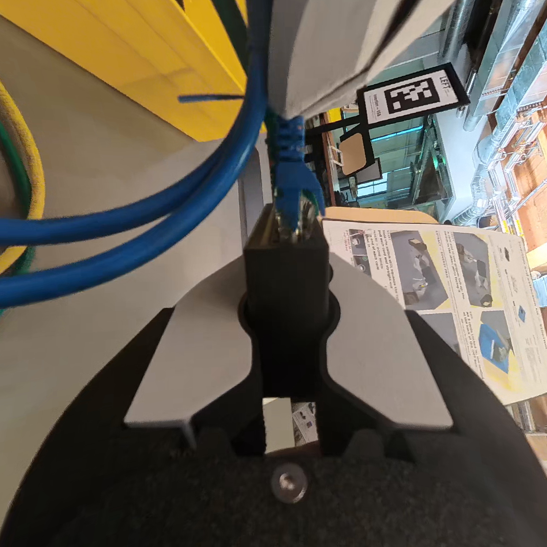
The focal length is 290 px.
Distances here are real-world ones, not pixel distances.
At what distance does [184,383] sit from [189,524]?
30 mm

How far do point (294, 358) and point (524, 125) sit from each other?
17.410 feet

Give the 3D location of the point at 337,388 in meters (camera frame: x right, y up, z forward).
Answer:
(0.015, -0.027, 0.068)

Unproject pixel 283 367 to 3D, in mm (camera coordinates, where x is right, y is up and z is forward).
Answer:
(4, -30, 93)

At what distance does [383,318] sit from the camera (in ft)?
0.29

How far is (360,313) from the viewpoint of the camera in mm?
90

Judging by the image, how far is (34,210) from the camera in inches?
6.87

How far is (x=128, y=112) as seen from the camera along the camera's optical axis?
0.28 meters

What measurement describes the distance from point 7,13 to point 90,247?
5.55 inches

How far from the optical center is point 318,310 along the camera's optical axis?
85 millimetres

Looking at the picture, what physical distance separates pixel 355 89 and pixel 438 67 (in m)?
1.23

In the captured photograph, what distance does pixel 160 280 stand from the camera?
0.933ft

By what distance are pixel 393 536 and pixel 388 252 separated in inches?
16.85

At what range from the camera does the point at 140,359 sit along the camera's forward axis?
0.08 m

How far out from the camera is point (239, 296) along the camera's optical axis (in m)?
0.10

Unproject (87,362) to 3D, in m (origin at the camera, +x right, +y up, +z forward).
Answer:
(-0.123, -0.060, 0.204)

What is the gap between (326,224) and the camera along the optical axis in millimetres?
426

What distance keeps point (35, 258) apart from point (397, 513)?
0.22 m
